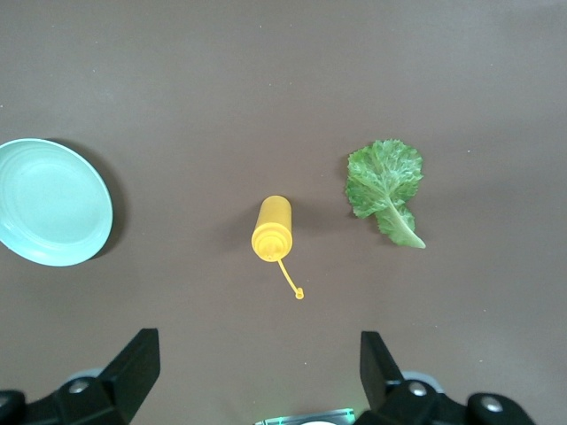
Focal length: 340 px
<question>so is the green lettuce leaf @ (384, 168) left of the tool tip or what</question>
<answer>No</answer>
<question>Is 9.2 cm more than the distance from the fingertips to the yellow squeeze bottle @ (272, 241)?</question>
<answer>No</answer>
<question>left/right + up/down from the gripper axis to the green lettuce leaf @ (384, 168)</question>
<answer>Right 156 mm / up 86 mm</answer>
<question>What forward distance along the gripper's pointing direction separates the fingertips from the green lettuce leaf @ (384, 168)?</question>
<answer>339 mm</answer>
